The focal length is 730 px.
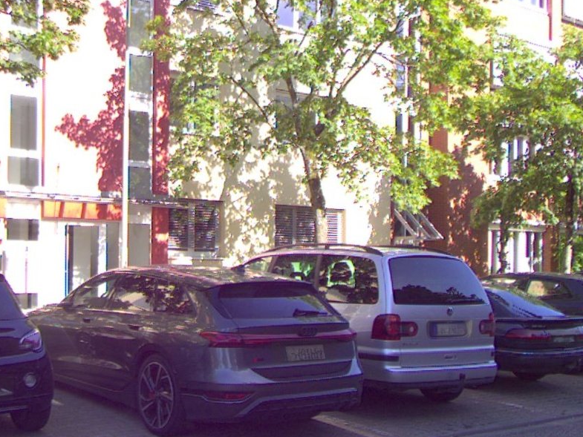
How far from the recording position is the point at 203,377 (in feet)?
19.3

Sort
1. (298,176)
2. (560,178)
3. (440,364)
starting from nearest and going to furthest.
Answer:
1. (440,364)
2. (298,176)
3. (560,178)

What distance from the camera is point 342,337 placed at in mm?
6908

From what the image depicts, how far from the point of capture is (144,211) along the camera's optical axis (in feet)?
62.5

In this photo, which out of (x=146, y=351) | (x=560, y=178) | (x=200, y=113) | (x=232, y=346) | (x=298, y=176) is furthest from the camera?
(x=560, y=178)

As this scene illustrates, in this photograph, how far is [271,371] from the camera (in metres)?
6.18

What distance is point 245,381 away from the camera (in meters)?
6.00

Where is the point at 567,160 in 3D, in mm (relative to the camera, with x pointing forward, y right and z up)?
(21905, 7298, 1463)

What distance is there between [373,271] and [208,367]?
250 cm

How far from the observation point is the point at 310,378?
20.7ft

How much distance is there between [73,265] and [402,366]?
1358 centimetres

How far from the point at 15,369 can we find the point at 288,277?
2680 mm

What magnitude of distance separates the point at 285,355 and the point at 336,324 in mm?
651

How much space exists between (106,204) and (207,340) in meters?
12.8

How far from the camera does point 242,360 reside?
19.9ft

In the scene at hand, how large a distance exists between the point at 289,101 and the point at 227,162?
2.07 metres

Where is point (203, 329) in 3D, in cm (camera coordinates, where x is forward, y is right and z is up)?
(604, -73, -89)

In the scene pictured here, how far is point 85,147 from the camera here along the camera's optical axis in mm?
17789

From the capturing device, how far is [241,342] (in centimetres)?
607

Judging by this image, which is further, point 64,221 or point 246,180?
point 246,180

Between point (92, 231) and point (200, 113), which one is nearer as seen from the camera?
point (200, 113)

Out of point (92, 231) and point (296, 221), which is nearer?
point (92, 231)

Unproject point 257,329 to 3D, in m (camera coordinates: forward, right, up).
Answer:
(6.10, -0.29, -0.88)
